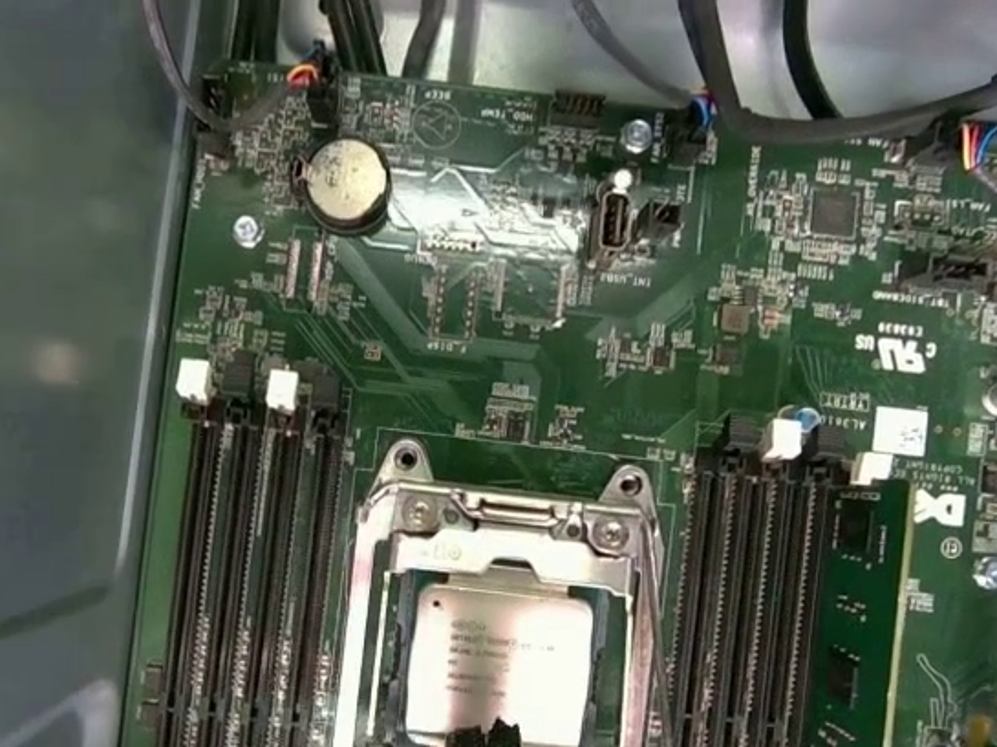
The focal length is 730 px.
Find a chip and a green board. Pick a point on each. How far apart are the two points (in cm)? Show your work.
Chip: at (835, 205), depth: about 18.2 cm
Green board: at (536, 370), depth: about 18.1 cm
Offset in the image plane: about 8.7 cm
Depth offset = 18.2 - 18.1 = 0.1 cm
Total distance = sqrt(offset in the image plane^2 + depth offset^2) = sqrt(8.7^2 + 0.1^2) = 8.7 cm
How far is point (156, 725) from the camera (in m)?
0.178
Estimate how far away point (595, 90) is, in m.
0.196
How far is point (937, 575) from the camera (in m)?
0.180
